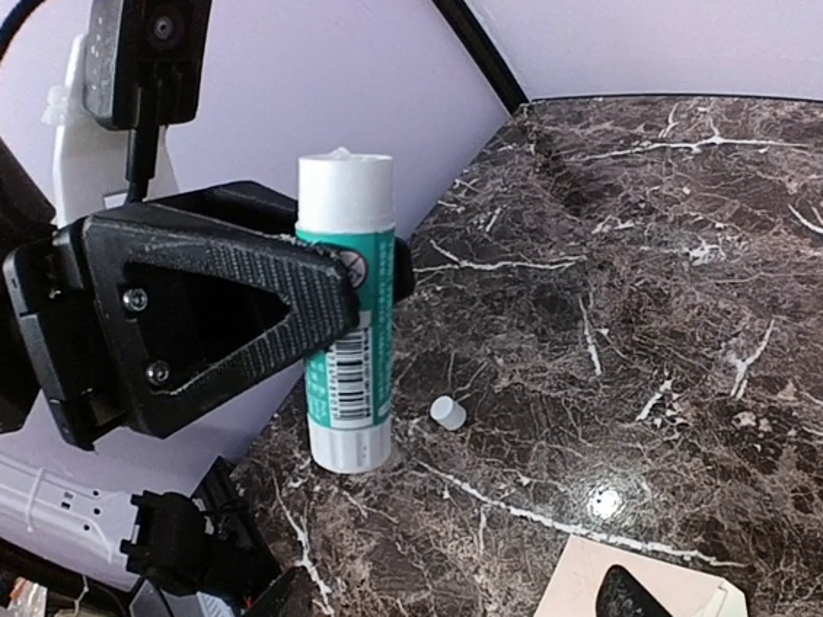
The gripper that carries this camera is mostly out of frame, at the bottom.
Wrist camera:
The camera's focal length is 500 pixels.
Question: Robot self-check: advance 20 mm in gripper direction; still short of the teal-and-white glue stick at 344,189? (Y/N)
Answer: Y

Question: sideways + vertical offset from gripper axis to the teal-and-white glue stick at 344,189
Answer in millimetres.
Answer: Left: 24 mm, up: 72 mm

